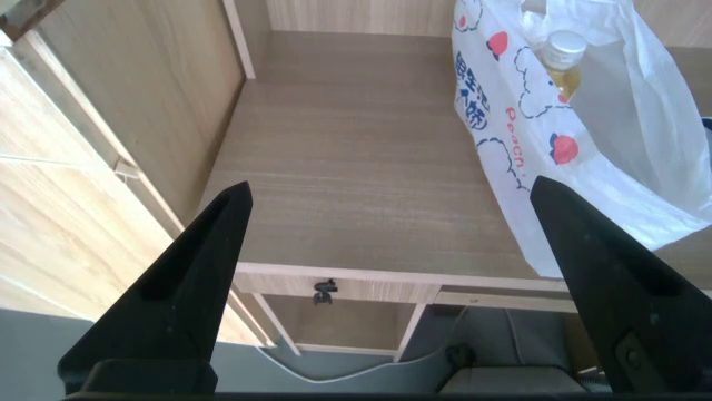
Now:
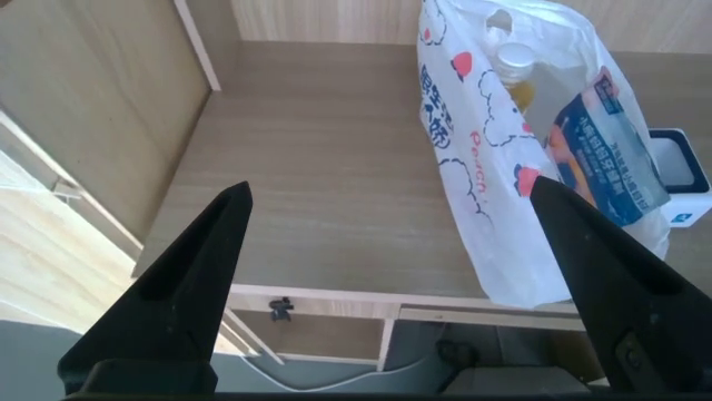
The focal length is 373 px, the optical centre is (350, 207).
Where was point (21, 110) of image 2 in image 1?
[93, 88]
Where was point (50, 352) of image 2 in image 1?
[67, 343]
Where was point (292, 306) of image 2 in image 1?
[335, 288]
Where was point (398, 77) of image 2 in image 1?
[429, 67]
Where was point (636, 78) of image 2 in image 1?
hidden
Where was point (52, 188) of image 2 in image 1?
[114, 167]
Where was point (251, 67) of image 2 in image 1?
[283, 56]
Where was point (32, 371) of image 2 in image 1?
[50, 361]
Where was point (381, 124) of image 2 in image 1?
[415, 112]
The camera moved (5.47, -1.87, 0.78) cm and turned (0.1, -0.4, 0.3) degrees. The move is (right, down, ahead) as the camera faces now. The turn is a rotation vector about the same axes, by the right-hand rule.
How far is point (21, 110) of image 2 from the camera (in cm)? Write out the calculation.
Same point in image 1: (93, 88)
Lens distortion: small
With the camera's turn undone = (93, 88) rotated by (-0.1, 0.4, -0.3) degrees = (96, 91)
Disparity in x = 96 - 21 = 75 px
Pixels from centre = 96 - 350 = -254 px
Depth = (focal length · move right - pixels from centre · move ahead) / disparity = (373 · 5.47 - (-254) · 0.78) / 75 = (2040.31 - (-198.12)) / 75 = 2238.43 / 75 = 29.8 cm
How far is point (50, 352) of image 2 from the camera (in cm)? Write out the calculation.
Same point in image 1: (67, 343)
Lens distortion: small
With the camera's turn undone = (67, 343) rotated by (-0.1, 0.4, -0.3) degrees = (72, 344)
Disparity in x = 72 - 50 = 22 px
Pixels from centre = 72 - 350 = -278 px
Depth = (focal length · move right - pixels from centre · move ahead) / disparity = (373 · 5.47 - (-278) · 0.78) / 22 = (2040.31 - (-216.84)) / 22 = 2257.15 / 22 = 102.6 cm
